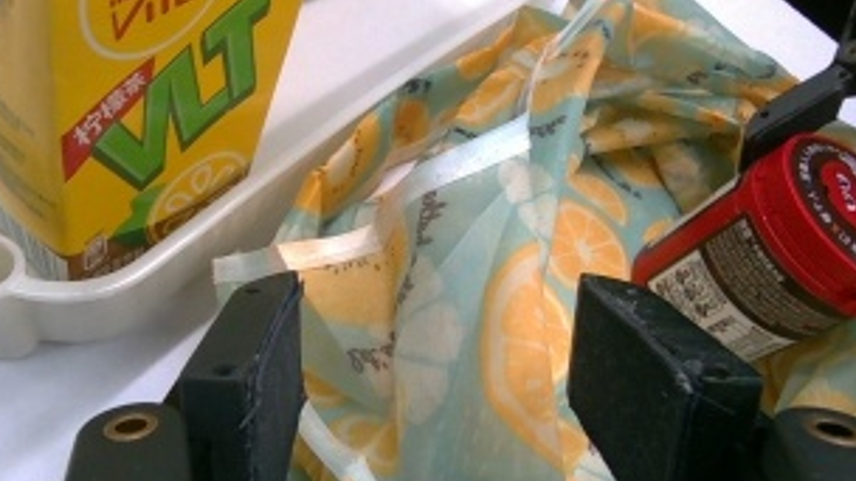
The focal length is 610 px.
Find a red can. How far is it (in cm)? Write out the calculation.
Pixel: (798, 251)
Endpoints: (730, 189), (836, 324)
Size in the image = sqrt((836 - 730)^2 + (324 - 189)^2) = 172 px
Real size ≈ 5.7 cm
Distance from the camera = focal length * real size / size in the image = 610 * 5.7 / 172 = 20.2 cm
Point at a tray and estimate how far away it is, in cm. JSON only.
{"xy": [387, 23], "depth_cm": 27.6}
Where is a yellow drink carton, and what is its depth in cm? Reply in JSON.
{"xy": [111, 68], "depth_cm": 11.3}
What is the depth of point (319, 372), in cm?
15.1
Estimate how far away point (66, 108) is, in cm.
11.1
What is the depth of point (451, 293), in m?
0.123
